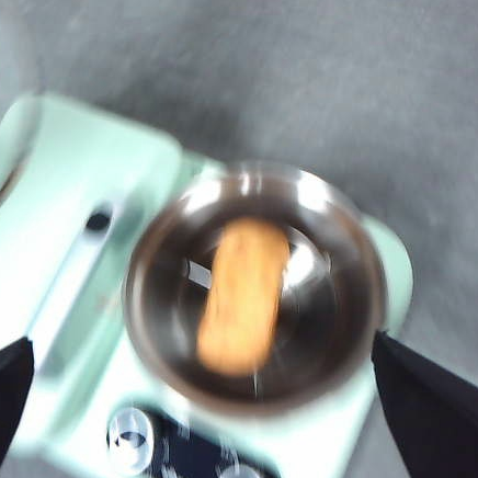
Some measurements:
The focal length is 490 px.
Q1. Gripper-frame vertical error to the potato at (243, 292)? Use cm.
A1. Go 6.7 centimeters down.

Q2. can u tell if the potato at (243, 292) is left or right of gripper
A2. Easy: right.

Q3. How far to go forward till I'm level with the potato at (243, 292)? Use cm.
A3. 15.6 centimeters in the pointing direction.

